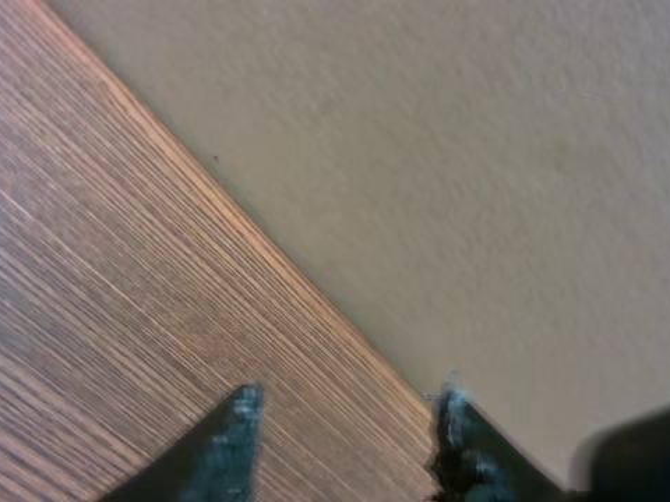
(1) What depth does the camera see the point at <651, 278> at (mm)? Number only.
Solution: 157
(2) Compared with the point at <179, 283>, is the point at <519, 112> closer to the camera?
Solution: yes
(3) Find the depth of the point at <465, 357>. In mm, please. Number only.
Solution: 207
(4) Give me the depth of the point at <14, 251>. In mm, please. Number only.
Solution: 137
